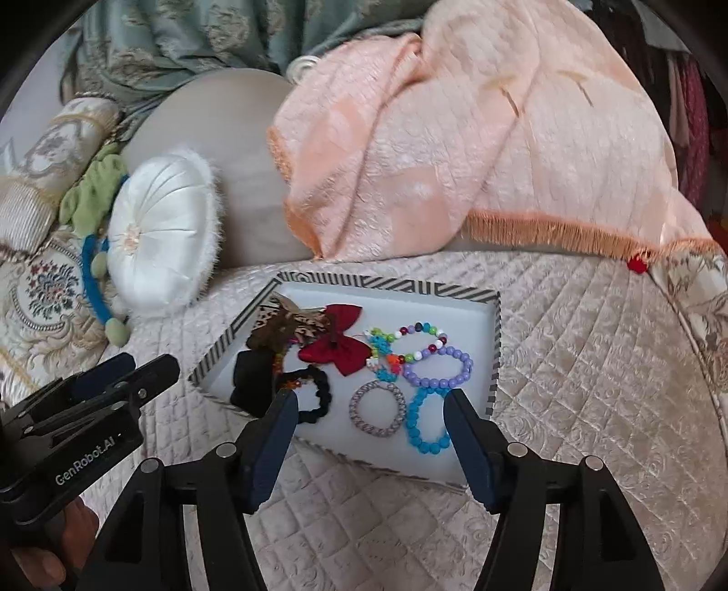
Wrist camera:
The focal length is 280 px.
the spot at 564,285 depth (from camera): 0.34 m
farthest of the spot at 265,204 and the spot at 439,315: The spot at 265,204
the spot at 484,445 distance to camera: 0.08 m
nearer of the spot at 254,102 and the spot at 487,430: The spot at 487,430
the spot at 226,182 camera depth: 0.48 m
